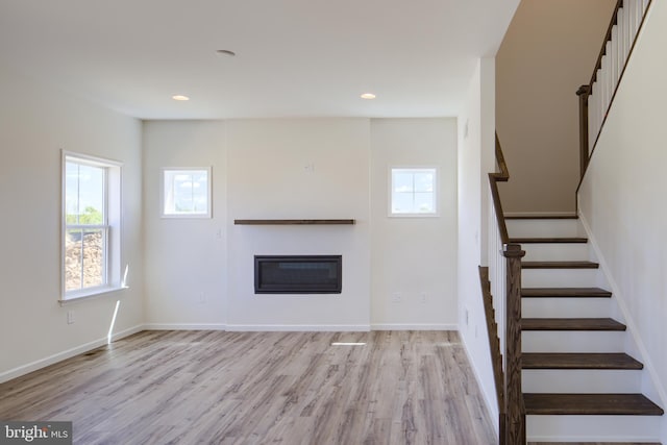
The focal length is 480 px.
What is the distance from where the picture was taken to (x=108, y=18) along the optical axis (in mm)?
3033

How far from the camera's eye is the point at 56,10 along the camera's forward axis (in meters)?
2.93

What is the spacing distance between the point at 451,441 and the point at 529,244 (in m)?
1.81

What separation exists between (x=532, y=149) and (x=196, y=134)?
410 centimetres

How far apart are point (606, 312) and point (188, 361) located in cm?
367

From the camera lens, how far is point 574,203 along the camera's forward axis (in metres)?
5.49

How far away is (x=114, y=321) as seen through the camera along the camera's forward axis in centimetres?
554

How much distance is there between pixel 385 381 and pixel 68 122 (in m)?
3.91

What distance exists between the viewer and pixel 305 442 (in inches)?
114

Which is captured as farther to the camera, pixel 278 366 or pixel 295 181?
pixel 295 181

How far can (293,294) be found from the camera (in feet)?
19.7

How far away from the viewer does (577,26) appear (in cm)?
553

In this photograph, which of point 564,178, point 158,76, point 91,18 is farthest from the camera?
point 564,178

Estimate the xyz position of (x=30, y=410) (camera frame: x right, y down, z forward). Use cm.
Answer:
(-214, 132, 339)

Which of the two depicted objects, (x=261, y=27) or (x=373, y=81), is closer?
(x=261, y=27)

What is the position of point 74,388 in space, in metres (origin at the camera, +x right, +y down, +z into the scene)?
(-2.09, 1.34, 3.89)

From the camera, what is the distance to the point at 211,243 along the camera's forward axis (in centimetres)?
614

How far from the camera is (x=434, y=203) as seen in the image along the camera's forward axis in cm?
602

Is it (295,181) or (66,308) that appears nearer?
(66,308)

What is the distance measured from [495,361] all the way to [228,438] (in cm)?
174

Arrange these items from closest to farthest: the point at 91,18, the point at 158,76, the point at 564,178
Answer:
the point at 91,18 → the point at 158,76 → the point at 564,178

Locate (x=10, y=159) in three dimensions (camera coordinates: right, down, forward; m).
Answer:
(-2.75, -0.53, 4.10)

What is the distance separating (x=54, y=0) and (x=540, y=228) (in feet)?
13.2
